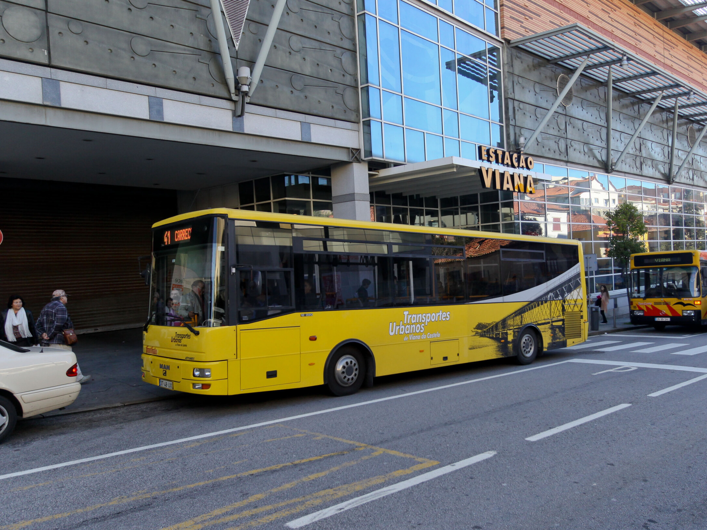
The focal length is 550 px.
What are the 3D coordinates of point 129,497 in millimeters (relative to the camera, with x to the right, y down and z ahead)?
(-1977, 2049, 4898)

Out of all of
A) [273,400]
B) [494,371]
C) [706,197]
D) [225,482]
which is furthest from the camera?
[706,197]

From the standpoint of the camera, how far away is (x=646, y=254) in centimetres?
1893

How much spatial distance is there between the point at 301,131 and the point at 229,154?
2132mm

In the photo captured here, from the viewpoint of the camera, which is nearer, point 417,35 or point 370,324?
point 370,324

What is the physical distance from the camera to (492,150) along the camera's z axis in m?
19.2

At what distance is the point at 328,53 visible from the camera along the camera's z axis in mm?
16614

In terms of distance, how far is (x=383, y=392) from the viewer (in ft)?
31.4

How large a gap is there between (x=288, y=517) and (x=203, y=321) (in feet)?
12.9

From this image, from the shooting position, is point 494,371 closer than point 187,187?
Yes

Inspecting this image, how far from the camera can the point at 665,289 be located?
18676 mm

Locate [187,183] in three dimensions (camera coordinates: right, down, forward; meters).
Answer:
(-5.81, -2.84, 19.44)

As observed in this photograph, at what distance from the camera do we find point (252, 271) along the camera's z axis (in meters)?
8.08

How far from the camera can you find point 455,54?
21.1 m

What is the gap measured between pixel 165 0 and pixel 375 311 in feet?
29.8

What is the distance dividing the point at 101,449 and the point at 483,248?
8122mm

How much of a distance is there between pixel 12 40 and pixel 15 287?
8962 mm

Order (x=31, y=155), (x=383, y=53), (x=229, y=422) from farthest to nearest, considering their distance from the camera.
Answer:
1. (x=383, y=53)
2. (x=31, y=155)
3. (x=229, y=422)

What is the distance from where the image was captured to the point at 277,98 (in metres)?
15.2

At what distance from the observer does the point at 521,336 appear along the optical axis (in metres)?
12.5

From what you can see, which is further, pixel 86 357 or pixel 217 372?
pixel 86 357

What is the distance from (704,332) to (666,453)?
15.1 metres

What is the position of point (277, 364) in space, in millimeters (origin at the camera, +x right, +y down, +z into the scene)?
(-1138, 1489, 8311)
